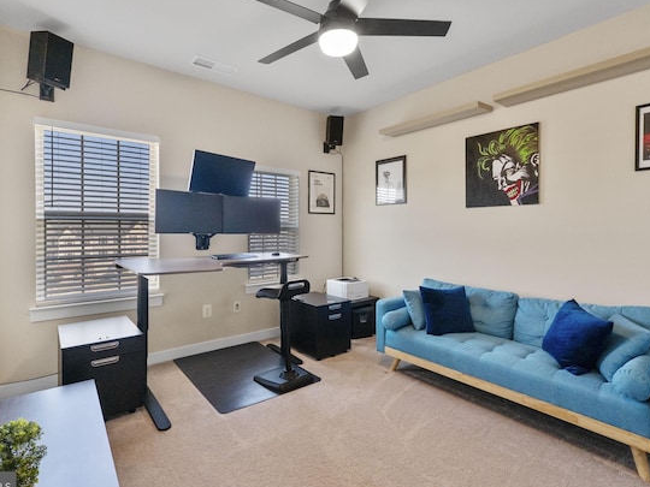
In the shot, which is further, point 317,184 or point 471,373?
point 317,184

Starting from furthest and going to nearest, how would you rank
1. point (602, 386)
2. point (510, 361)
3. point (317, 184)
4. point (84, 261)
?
point (317, 184), point (84, 261), point (510, 361), point (602, 386)

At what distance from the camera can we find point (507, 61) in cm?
317

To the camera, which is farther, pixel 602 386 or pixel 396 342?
pixel 396 342

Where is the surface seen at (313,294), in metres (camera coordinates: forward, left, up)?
(4.08, 0.13, -0.57)

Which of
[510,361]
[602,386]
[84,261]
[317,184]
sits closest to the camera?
[602,386]

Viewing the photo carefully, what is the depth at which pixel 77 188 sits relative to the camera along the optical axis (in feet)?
9.46

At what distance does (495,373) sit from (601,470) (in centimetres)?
70

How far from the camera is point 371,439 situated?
7.28ft

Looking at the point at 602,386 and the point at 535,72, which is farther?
the point at 535,72

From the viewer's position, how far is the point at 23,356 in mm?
2688

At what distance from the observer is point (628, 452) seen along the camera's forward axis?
6.94 ft

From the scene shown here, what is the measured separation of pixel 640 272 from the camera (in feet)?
8.28

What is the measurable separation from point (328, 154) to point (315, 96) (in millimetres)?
815

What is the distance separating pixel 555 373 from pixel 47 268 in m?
3.71

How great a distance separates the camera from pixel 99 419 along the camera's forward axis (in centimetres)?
168

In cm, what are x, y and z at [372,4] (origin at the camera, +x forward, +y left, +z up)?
(238, -31, 159)

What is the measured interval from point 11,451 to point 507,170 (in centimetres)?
355

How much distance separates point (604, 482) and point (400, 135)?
10.9 feet

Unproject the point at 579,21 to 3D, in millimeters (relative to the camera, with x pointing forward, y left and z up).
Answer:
(2619, -1837, 1609)

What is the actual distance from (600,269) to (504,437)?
1.44 metres

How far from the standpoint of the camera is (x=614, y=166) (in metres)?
2.62

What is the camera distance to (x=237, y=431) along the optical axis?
229 cm
